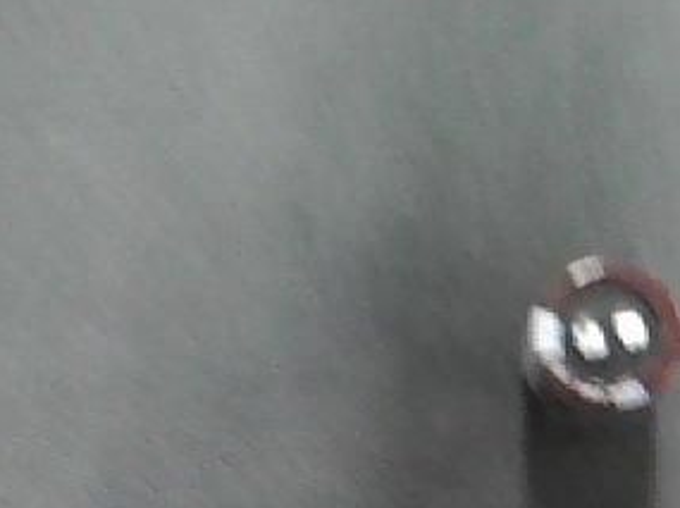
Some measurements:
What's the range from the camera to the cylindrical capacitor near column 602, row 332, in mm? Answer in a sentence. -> Relative to the camera, the cylindrical capacitor near column 602, row 332 sits at a depth of 229 mm.
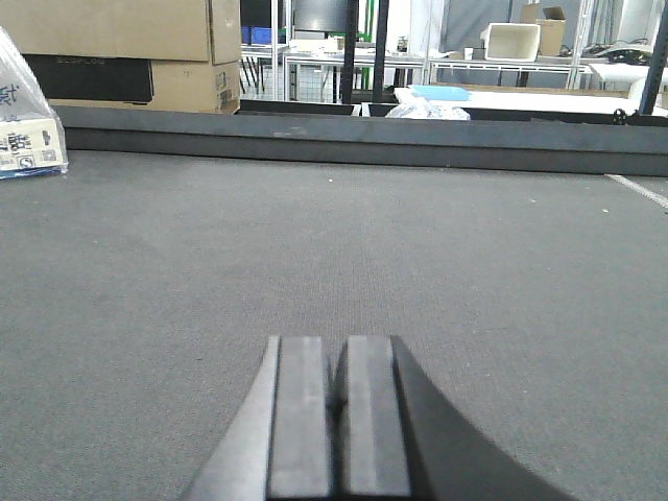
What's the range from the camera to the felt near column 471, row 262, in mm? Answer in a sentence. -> Relative to the camera, the felt near column 471, row 262 sits at a depth of 548 mm.
